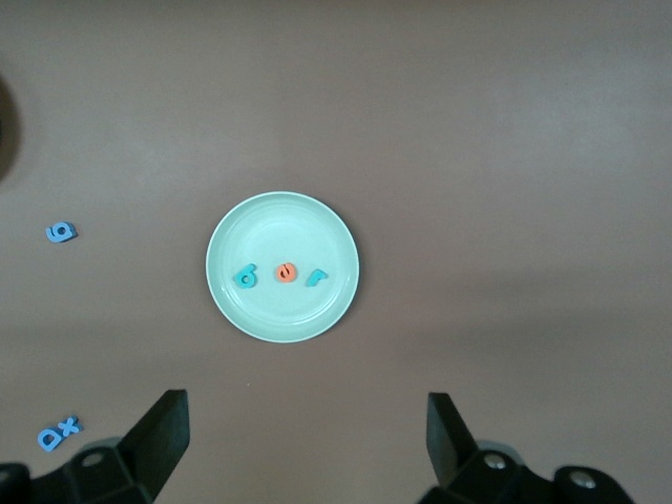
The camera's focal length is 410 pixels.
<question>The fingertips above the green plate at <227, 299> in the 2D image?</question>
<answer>No.</answer>
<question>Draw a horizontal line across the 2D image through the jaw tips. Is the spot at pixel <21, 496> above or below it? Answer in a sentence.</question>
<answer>The spot at pixel <21, 496> appears below the jaw tips in the 2D image.</answer>
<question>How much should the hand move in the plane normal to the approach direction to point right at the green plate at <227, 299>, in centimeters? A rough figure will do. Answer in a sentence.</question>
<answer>It's 13 centimeters left and 5 centimeters down.</answer>
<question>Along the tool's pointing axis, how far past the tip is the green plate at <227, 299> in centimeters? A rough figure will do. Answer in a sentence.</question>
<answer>That'd be 38 centimeters.</answer>
